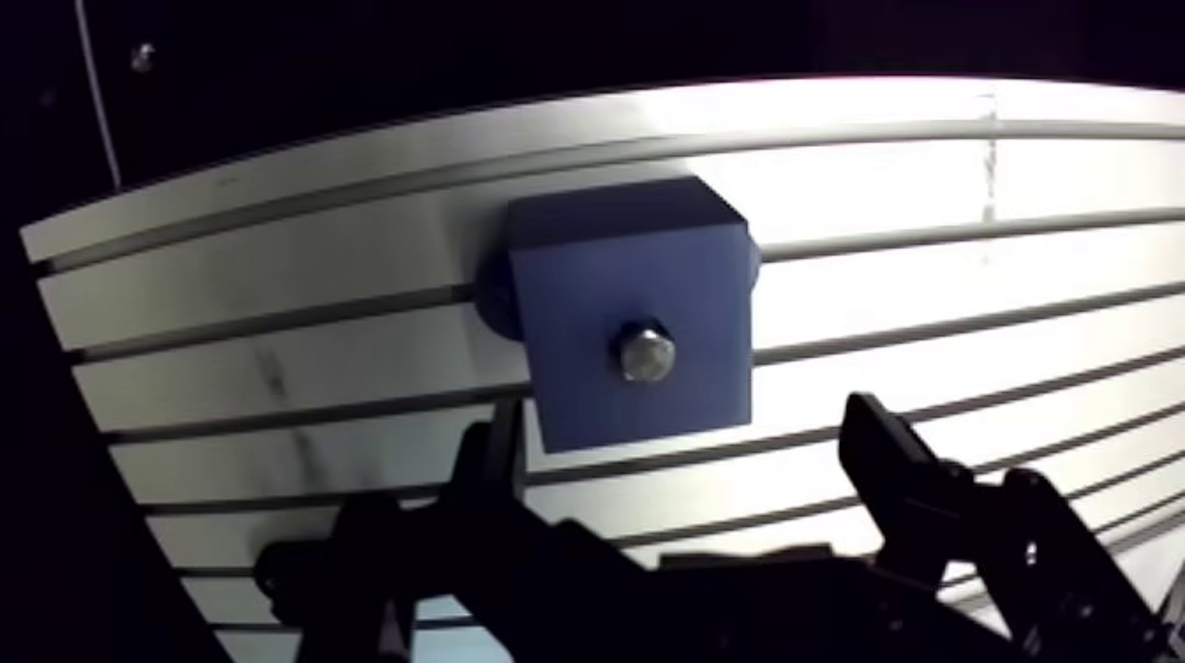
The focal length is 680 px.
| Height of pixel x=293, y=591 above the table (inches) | 0.7 |
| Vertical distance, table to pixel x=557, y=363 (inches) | 2.8 |
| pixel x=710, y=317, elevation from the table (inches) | 2.8 |
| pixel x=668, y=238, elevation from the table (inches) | 2.8 |
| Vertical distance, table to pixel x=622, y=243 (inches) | 2.8 |
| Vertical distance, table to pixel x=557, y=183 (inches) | 0.0 |
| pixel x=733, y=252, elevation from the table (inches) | 2.8 |
